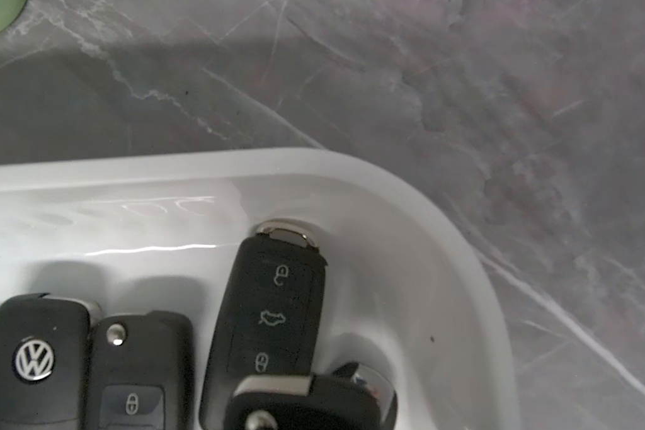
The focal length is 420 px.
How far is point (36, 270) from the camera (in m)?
0.155
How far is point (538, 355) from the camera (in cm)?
16.0
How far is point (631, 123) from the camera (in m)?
0.166
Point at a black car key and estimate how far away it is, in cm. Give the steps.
Position in the image: (267, 327)
Edge pixels: (216, 321), (315, 342)
Apparent size = √((315 − 216)² + (342 − 321)²) = 101 px
Real size ≈ 3.2 cm
Distance from the camera = focal length × real size / apparent size = 420 × 3.2 / 101 = 13.3 cm
